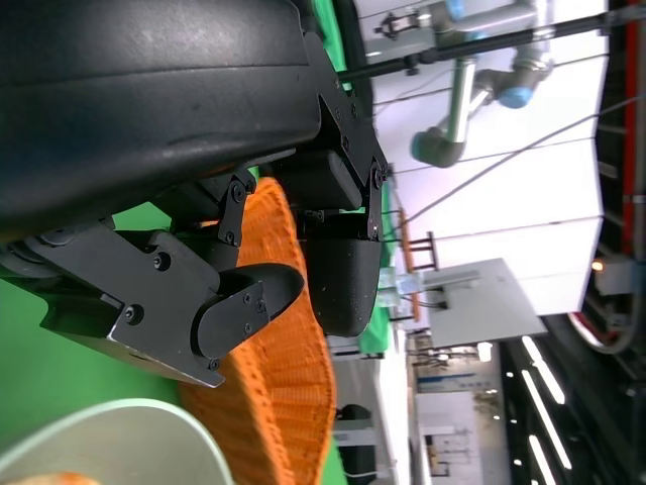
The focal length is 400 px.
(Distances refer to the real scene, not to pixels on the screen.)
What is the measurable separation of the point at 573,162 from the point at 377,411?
161.6 cm

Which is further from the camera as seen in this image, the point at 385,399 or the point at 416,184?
the point at 416,184

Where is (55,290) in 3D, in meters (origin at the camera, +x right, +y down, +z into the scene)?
(-0.055, 0.009, 0.078)

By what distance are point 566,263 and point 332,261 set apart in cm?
243.5

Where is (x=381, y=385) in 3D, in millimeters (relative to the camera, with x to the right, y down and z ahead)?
(143, 394, 1096)

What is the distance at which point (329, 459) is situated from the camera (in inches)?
26.68

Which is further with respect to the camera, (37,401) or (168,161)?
(37,401)

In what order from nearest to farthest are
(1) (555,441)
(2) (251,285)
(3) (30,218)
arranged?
(3) (30,218) < (2) (251,285) < (1) (555,441)

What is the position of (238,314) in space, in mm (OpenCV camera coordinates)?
(-24, 19, 106)

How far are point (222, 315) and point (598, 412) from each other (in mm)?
5921

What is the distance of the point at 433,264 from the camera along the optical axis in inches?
47.01

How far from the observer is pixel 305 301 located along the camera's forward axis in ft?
1.52

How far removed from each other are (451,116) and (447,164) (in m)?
0.18

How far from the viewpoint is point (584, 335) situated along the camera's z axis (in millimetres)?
5068

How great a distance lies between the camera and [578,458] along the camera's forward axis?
504.3 cm

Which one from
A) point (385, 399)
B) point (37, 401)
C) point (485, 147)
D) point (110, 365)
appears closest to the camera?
point (37, 401)

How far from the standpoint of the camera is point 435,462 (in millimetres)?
5425

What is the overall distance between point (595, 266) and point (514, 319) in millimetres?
4012

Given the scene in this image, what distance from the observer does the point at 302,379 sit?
0.48 meters

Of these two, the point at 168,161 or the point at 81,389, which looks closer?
the point at 168,161

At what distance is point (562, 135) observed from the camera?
6.313 feet

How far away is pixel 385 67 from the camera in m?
0.74

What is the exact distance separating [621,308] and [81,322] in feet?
19.05
